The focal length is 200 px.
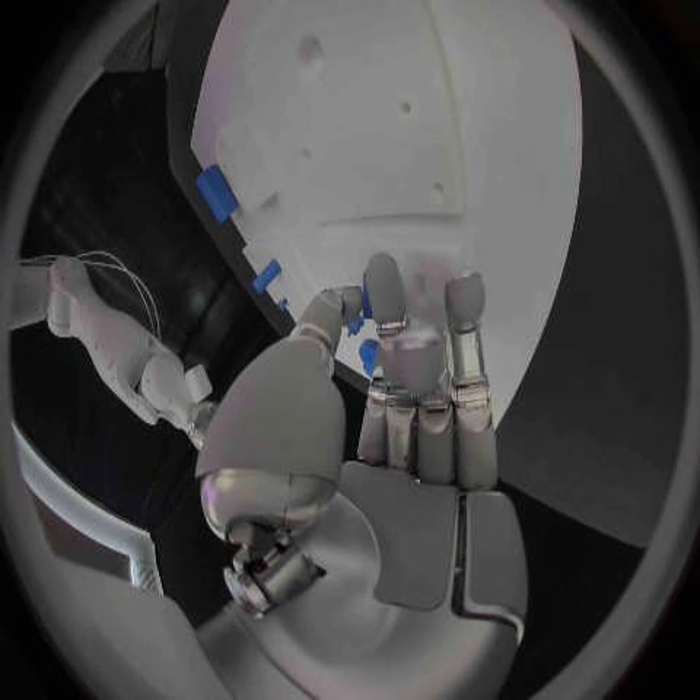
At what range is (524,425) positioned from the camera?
14.8 centimetres

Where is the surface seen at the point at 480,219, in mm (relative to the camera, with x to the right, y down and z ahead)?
(60, -50, 77)

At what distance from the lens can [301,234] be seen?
16.7 cm

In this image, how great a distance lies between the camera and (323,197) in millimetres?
119

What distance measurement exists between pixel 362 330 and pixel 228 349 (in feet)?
4.275

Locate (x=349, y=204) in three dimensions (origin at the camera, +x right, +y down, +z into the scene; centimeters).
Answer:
(-0.3, -7.2, 11.1)

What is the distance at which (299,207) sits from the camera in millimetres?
143

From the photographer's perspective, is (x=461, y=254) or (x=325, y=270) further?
(x=325, y=270)

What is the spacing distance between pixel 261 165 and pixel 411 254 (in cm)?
13.7

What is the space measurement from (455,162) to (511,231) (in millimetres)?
36

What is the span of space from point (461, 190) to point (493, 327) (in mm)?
73

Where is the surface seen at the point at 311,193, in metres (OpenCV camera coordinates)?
(-0.030, -0.088, 0.122)

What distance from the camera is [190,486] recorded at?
3.161ft

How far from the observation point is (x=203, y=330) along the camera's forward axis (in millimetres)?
1012

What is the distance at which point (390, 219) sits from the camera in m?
0.107

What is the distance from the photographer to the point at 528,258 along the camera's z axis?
0.233 feet

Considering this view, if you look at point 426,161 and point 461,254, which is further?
point 461,254

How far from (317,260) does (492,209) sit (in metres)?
0.147

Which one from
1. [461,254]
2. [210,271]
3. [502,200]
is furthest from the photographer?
[210,271]

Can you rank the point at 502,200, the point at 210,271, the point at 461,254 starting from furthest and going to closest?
1. the point at 210,271
2. the point at 461,254
3. the point at 502,200

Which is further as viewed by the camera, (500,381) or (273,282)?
(273,282)

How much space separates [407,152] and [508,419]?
20.0 centimetres

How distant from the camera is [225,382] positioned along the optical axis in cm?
127.2
